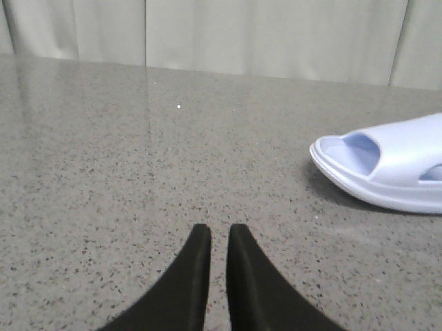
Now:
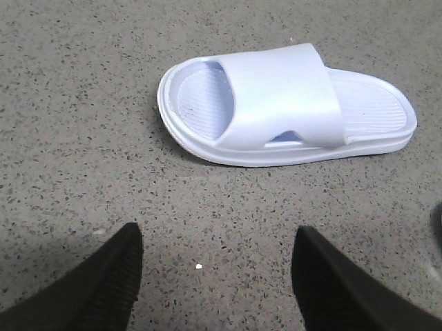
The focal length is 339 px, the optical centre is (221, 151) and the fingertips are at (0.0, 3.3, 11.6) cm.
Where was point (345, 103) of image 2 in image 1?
out of view
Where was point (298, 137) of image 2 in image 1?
out of view
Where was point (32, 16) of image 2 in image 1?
[212, 131]
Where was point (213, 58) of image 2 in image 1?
[352, 134]
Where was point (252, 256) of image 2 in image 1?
[438, 281]
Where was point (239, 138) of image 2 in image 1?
[391, 173]
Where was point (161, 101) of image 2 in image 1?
[315, 153]
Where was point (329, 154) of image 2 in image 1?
out of view
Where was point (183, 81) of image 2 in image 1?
[328, 147]
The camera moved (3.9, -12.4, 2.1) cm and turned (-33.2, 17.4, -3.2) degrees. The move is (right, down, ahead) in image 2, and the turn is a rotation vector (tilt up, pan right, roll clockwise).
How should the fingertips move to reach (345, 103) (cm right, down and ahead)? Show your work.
Same point in image 1: out of view, so can't triangulate
Depth by eye ≈ 29.8 cm
Right of the camera = (x − centre x) × depth ÷ focal length = (345 − 221) × 29.8 ÷ 339 = 10.9 cm
Down from the camera = (y − centre y) × depth ÷ focal length = (103 − 151) × 29.8 ÷ 339 = -4.2 cm
From the fingertips = (right, down, depth) − fingertips = (10.9, -4.2, 29.8) − (0.0, 3.3, 11.6) = (10.9, -7.5, 18.2) cm
Between the fingers? no
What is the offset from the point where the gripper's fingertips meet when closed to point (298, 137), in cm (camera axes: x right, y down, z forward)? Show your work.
Same point in image 1: out of view, so can't triangulate
Depth by eye ≈ 24.7 cm
Right of the camera = (x − centre x) × depth ÷ focal length = (298 − 221) × 24.7 ÷ 339 = 5.6 cm
Down from the camera = (y − centre y) × depth ÷ focal length = (137 − 151) × 24.7 ÷ 339 = -1.0 cm
From the fingertips = (right, down, depth) − fingertips = (5.6, -1.0, 24.7) − (0.0, 3.3, 11.6) = (5.6, -4.3, 13.1) cm
Between the fingers? no
